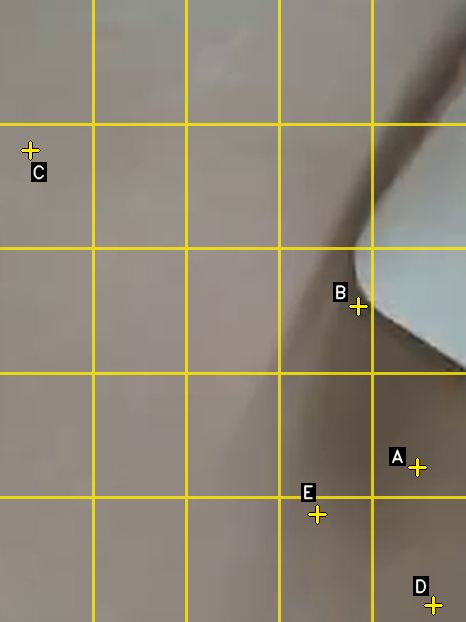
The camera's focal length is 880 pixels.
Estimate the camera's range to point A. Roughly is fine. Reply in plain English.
24 centimeters.

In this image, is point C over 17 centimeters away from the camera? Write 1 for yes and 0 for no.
1

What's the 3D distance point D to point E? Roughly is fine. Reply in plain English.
roughly 4 centimeters

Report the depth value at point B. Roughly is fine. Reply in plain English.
The camera is 24 centimeters from point B.

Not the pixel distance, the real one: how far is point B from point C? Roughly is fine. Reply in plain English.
That's roughly 10 centimeters.

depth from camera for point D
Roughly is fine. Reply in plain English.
The depth is 23 centimeters.

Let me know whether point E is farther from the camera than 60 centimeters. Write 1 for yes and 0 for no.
0

